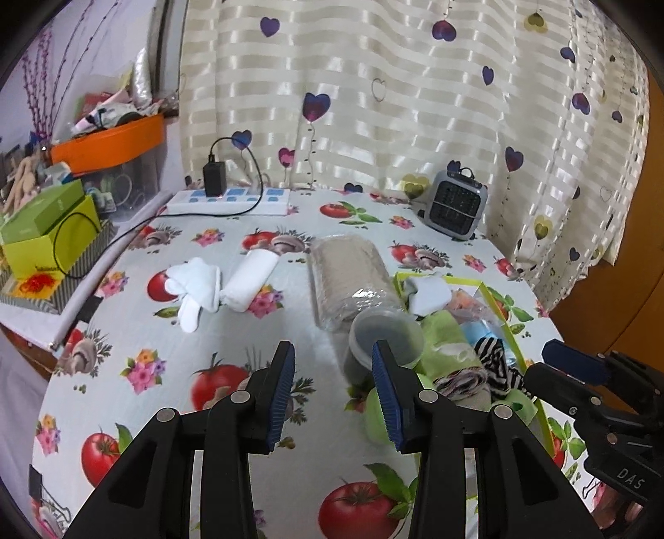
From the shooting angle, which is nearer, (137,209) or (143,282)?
(143,282)

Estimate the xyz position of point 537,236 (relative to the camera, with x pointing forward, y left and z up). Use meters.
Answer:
(0.572, -0.614, 0.137)

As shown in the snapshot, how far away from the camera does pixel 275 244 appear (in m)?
0.40

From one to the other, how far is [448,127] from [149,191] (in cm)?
73.1

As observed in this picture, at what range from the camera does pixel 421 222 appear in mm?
539

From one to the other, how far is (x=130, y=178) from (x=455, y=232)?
2.368 ft

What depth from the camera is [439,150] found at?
0.51 meters

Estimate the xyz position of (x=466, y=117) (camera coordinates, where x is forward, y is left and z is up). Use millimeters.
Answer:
(443, -314, 383)

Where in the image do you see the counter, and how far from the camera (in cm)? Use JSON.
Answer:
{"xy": [232, 331], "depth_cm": 26.6}

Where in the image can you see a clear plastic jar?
[348, 277]

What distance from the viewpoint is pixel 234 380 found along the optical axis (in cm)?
22.4

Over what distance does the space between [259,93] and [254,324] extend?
1.485 feet

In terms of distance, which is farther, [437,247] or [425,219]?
[425,219]

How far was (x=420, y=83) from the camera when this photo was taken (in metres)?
0.41

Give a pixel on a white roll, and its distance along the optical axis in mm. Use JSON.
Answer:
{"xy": [253, 280], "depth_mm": 306}

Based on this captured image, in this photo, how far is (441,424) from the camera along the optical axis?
6.3cm

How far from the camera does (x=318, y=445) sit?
189mm

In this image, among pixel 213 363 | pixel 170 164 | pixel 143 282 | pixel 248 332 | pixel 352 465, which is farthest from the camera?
pixel 170 164

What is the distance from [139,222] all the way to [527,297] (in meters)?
0.79

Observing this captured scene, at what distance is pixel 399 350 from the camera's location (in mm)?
210
